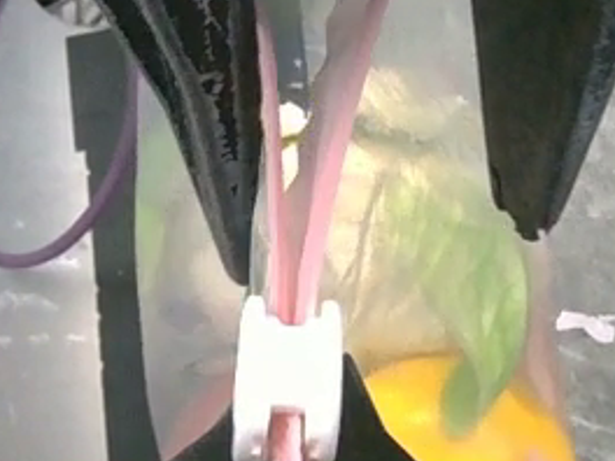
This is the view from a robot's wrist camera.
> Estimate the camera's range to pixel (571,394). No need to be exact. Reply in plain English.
The distance between the camera and pixel (571,394) comes out to 19 inches.
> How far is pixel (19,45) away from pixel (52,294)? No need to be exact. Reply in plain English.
Taking depth into account, pixel (19,45) and pixel (52,294) are 6 inches apart.
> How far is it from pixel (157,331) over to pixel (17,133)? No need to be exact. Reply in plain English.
The actual distance between pixel (157,331) and pixel (17,133) is close to 5 inches.
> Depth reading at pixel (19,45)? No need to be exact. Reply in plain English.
The distance between the camera and pixel (19,45) comes out to 22 inches.
